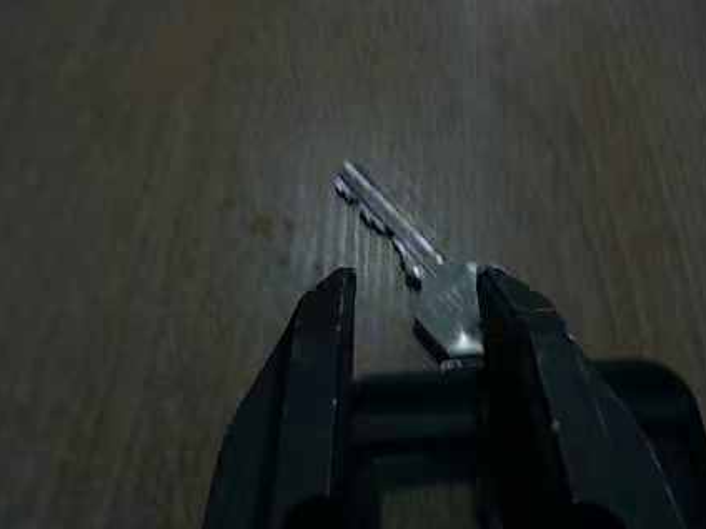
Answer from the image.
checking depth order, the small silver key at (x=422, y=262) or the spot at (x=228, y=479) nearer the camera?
In this photo, of the small silver key at (x=422, y=262) and the spot at (x=228, y=479), the one closer to the camera is the spot at (x=228, y=479).
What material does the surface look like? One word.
Wood
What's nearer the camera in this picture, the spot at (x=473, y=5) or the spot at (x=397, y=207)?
Between the spot at (x=473, y=5) and the spot at (x=397, y=207), the one more in the foreground is the spot at (x=397, y=207).
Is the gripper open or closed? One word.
Open
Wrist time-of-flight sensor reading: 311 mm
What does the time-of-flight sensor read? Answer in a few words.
311 mm
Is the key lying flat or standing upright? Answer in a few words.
Lying flat
